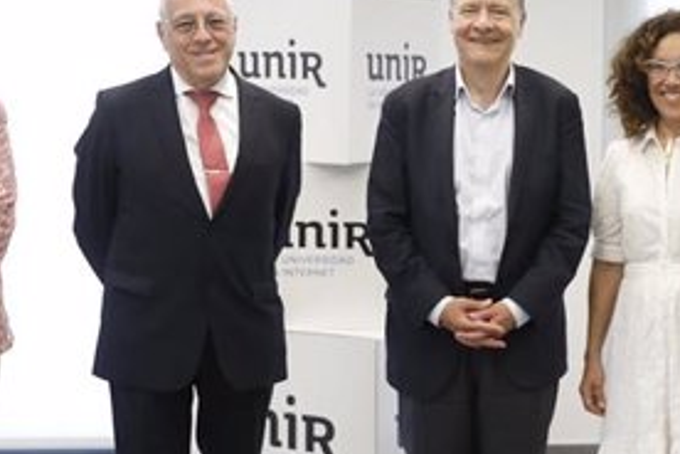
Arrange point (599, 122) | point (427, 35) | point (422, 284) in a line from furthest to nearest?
1. point (599, 122)
2. point (427, 35)
3. point (422, 284)

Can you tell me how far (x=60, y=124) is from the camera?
18.4ft

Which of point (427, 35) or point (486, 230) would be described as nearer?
point (486, 230)

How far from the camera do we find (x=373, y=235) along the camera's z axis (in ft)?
11.0

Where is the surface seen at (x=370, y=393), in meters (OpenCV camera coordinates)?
(0.09, 0.50, 4.27)

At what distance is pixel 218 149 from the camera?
331 centimetres

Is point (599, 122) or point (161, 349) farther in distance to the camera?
point (599, 122)

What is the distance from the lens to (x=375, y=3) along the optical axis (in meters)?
4.28

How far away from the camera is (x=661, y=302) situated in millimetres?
3180

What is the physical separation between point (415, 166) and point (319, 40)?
1059 millimetres

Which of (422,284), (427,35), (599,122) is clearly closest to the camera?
(422,284)

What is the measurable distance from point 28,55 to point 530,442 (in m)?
3.00

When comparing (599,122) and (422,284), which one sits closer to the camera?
(422,284)

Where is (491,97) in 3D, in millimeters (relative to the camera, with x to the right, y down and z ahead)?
(355, -304, 3319)

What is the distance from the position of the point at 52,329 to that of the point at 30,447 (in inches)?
18.4

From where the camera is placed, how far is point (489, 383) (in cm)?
331

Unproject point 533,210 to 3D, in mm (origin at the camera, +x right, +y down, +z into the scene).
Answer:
(446, -37, 3259)

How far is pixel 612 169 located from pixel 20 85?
2.96 meters

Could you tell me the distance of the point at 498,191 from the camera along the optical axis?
3285 mm

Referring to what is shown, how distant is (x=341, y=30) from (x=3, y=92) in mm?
1862

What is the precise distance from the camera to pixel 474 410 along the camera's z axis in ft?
11.0

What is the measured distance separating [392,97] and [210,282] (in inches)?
24.1

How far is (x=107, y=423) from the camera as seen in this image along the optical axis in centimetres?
569
